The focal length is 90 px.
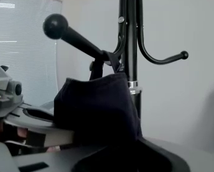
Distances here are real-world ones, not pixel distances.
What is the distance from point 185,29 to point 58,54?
5.674 feet

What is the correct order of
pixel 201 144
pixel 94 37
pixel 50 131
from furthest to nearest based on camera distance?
pixel 94 37
pixel 201 144
pixel 50 131

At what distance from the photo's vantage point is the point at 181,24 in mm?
496

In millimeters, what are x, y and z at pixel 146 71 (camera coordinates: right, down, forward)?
(339, -132, 764)

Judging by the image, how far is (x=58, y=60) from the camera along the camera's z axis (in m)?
1.547

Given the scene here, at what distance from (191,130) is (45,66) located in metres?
2.040

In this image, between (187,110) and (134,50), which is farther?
(187,110)

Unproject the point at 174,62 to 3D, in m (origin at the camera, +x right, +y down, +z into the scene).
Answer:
(0.505, -0.187, 0.580)

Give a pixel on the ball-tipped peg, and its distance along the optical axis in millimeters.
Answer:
(74, 36), 103 millimeters

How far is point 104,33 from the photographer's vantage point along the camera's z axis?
108.2cm

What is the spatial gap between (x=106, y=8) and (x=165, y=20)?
794 millimetres

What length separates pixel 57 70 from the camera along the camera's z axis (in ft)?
5.108

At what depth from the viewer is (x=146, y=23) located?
0.697 m

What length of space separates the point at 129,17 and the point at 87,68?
4.152 feet

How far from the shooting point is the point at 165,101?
66.6 cm

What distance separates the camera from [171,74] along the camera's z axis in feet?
2.006

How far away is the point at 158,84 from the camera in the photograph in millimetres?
699

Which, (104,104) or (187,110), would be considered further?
(187,110)
